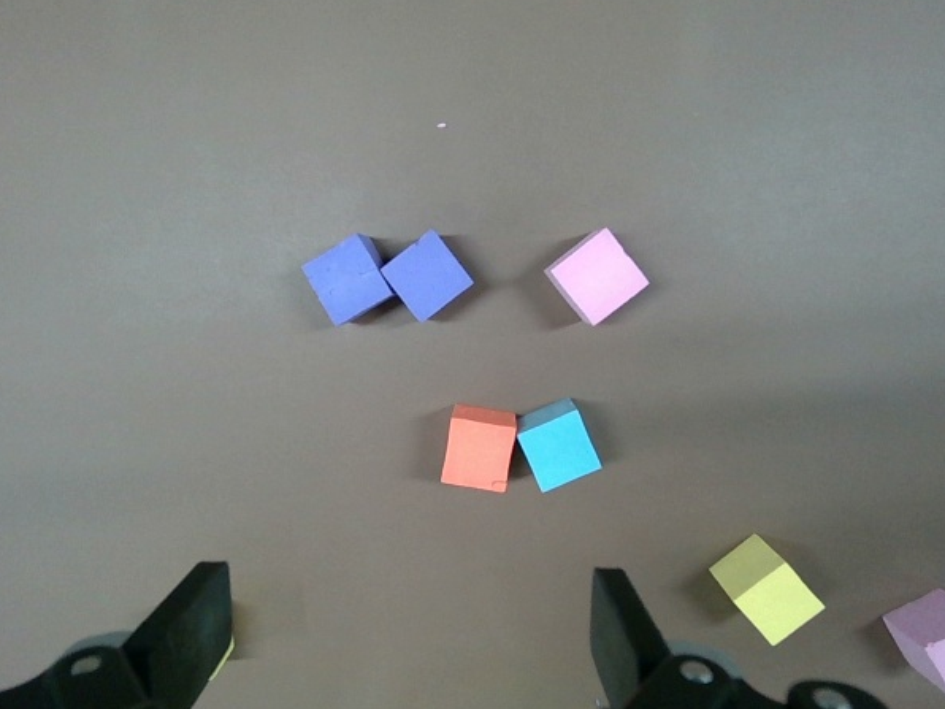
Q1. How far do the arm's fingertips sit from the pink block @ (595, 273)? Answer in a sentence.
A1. The straight-line distance between the gripper tips and the pink block @ (595, 273) is 0.416 meters.

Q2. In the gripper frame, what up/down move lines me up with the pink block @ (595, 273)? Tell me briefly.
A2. Move the gripper 0.110 meters up.

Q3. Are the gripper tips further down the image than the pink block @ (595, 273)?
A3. Yes.

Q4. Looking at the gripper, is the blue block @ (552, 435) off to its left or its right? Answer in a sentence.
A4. In this image, the blue block @ (552, 435) sits on the gripper's right.

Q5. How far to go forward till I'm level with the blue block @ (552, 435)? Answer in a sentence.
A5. In the gripper's forward direction, the gap from the tips to the blue block @ (552, 435) measures 0.384 meters.

